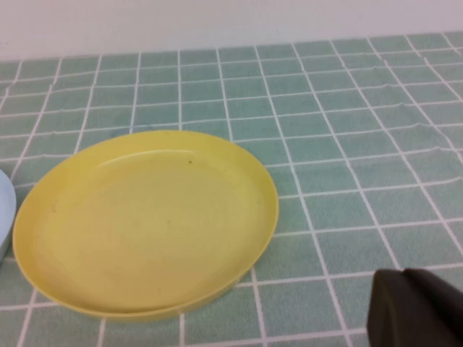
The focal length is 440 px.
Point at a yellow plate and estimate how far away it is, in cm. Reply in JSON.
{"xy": [150, 222], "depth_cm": 33.4}
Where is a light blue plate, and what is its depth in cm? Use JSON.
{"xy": [10, 196], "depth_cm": 34.3}
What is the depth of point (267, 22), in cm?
55.3
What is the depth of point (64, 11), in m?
0.523
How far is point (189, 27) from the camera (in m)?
0.549
